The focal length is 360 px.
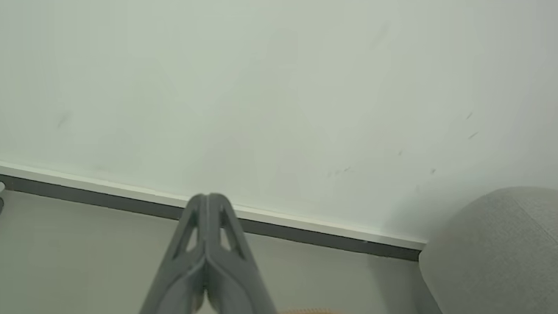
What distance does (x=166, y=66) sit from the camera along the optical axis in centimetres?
61.4

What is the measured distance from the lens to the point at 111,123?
0.645m

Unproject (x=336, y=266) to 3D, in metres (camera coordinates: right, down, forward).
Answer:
(0.129, 0.249, 0.830)

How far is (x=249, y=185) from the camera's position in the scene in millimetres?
764

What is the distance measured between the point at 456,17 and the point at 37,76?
712 mm

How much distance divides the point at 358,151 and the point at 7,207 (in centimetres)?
72.4

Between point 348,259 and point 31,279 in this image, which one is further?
point 348,259

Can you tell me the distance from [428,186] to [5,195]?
901 millimetres

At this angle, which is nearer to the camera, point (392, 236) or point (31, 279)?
point (31, 279)

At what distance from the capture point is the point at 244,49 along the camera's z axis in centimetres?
62.6

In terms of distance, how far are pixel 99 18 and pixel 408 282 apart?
2.734ft

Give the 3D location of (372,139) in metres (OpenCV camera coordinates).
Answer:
(0.178, -0.032, 0.755)

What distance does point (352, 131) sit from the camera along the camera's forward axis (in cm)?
73.7

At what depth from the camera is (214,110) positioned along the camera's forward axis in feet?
2.194

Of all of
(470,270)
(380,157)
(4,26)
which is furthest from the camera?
(380,157)

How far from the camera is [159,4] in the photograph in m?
0.565

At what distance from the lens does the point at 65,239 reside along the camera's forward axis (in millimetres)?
624

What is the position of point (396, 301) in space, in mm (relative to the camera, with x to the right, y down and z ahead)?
(251, 312, 803)

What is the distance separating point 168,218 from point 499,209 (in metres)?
0.619

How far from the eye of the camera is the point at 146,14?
1.864 ft

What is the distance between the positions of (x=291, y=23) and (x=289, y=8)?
0.024 meters

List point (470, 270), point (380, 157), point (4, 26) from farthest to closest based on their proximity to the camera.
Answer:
point (380, 157) > point (470, 270) > point (4, 26)

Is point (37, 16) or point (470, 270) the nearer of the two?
point (37, 16)
